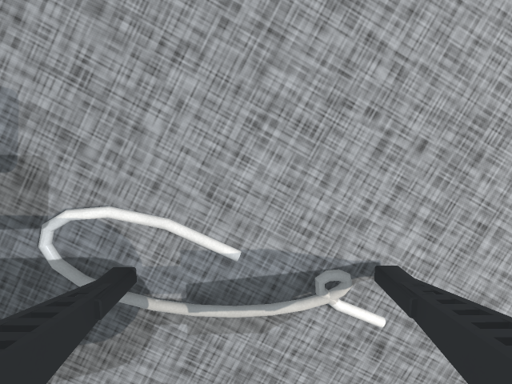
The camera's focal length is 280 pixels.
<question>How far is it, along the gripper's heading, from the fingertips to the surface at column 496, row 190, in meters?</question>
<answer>around 0.008 meters</answer>
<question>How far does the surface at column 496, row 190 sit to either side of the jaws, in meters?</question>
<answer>right 0.109 meters</answer>
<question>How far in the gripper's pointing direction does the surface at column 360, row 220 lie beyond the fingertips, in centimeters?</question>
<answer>around 0.6 centimeters</answer>
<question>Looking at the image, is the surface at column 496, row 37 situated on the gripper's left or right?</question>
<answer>right</answer>
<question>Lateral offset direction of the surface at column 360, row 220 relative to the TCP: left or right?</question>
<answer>right</answer>
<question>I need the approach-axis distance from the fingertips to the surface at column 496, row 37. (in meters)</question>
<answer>around 0.006 meters</answer>
